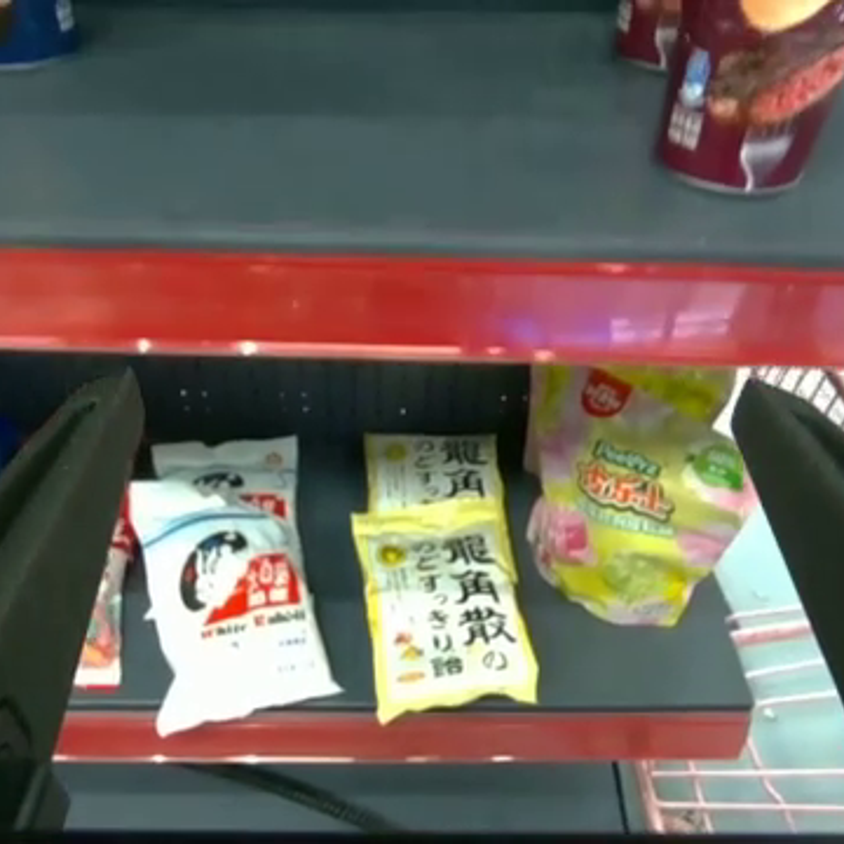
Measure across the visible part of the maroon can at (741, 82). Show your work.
Real size ≈ 6.1 cm
Edges: (678, 69), (832, 102)
Apparent size = sqrt((832 - 678)^2 + (102 - 69)^2) = 157 px
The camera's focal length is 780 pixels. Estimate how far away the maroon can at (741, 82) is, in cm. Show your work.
Depth = focal length * real size / apparent size = 780 * 6.1 / 157 = 30.3 cm
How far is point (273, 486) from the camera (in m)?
0.71
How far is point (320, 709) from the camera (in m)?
0.58
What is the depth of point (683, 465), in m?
0.55
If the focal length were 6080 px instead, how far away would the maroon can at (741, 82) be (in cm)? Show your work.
Depth = focal length * real size / apparent size = 6080 * 6.1 / 157 = 236.2 cm
